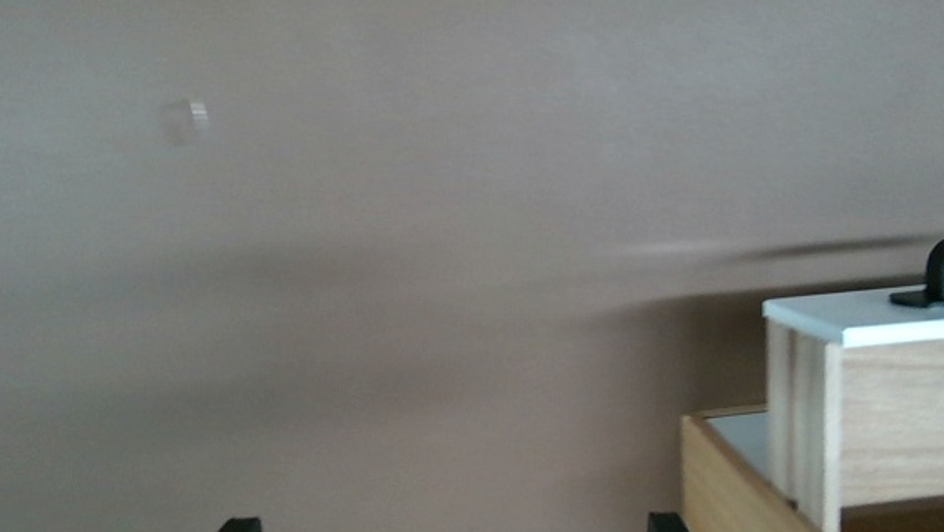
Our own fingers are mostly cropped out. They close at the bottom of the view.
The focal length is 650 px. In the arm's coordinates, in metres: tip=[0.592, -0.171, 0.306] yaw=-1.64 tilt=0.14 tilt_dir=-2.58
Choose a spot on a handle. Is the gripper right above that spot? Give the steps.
Handle: at (938, 291)
Spot straight below the gripper: (450, 283)
Gap right in the image ≈ 0.264 m
Gap up in the image ≈ 0.014 m
Image right, in the arm's axes = (cos(yaw), sin(yaw)) = (cos(-1.64), sin(-1.64)) = (-0.069, -0.998)
Image up, in the arm's axes = (-sin(yaw), cos(yaw)) = (0.998, -0.069)
Move = gap right · image right + gap up · image up = 0.264 · (-0.069, -0.998) + 0.014 · (0.998, -0.069) = (-0.004, -0.264) m
New position = tip + move = (0.592, -0.171) + (-0.004, -0.264) = (0.588, -0.435) m
Length of the move = √((-0.004)² + (-0.264)²) = 0.264 m
Lined up (within 0.02 m)? 0.264 ≥ 0.02, so no
